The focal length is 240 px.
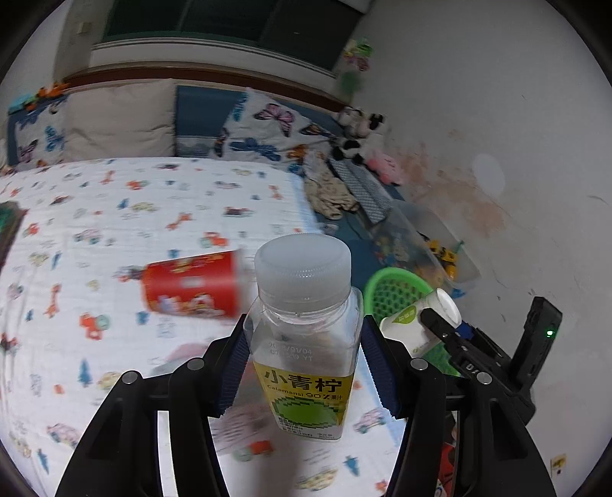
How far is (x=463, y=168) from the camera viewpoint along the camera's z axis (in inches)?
33.34

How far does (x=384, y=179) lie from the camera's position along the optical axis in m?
1.154

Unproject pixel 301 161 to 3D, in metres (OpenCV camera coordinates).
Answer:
(-0.016, -0.499, 1.111)

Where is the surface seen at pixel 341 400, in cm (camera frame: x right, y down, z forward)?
(2.0, 7.7, 11.3)

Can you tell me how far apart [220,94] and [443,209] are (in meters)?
1.234

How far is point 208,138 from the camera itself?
40.04 inches

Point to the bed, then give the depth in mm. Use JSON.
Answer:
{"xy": [115, 213], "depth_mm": 296}

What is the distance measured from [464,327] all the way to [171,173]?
1.890 ft

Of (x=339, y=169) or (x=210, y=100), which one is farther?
(x=339, y=169)

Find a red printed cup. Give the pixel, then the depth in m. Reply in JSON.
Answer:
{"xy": [191, 286], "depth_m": 0.216}

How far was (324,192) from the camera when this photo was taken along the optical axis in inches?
43.59

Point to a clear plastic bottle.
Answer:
(306, 344)

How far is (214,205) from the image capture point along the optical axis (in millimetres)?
400

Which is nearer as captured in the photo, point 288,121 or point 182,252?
point 182,252

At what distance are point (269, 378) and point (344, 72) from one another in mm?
2145

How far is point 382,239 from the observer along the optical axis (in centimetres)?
97.3

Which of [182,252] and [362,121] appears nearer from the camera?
[182,252]

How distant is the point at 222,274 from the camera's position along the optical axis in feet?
0.742

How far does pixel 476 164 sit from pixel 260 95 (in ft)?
3.542

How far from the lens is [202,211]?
1.241 feet
